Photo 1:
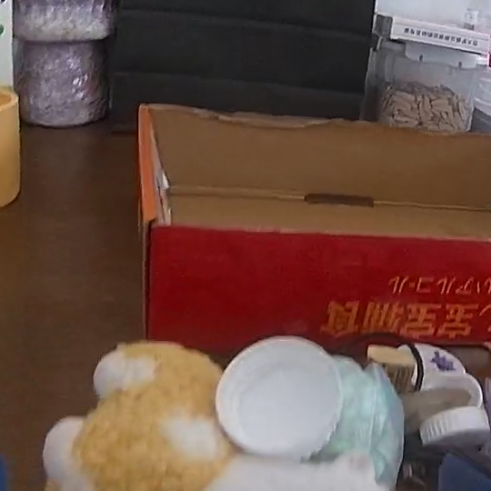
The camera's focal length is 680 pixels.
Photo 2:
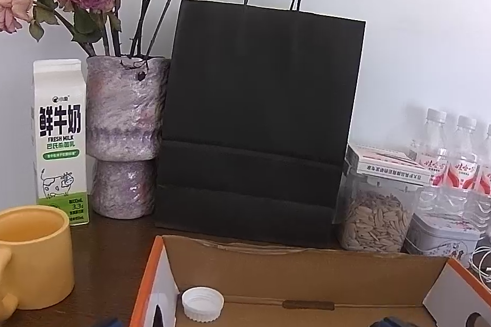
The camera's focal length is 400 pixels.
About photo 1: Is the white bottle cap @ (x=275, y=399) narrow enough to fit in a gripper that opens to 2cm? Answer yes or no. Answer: No.
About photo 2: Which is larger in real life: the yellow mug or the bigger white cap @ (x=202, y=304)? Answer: The yellow mug.
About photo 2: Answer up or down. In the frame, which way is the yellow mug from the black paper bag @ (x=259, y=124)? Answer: Down.
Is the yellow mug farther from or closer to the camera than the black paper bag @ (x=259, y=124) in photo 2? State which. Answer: Closer.
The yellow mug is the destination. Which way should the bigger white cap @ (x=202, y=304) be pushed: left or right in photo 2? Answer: Left.
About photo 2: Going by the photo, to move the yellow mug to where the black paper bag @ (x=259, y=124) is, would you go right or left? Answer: Right.
